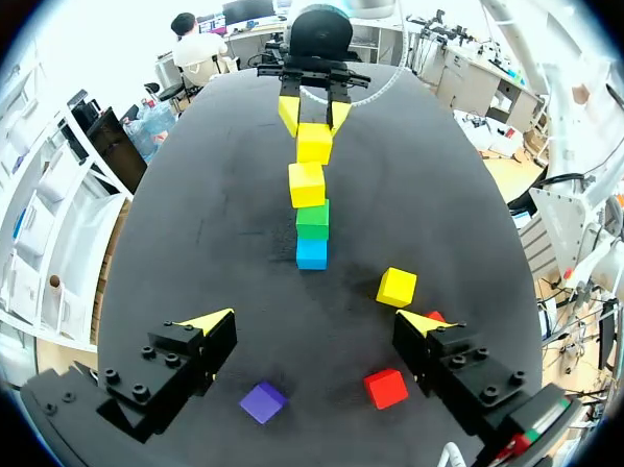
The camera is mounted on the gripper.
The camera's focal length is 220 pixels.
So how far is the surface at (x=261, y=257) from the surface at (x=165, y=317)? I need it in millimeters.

About 149 mm.

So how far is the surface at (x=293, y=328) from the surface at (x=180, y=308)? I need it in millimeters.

About 142 mm.

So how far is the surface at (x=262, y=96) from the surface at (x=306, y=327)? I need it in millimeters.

About 501 mm.

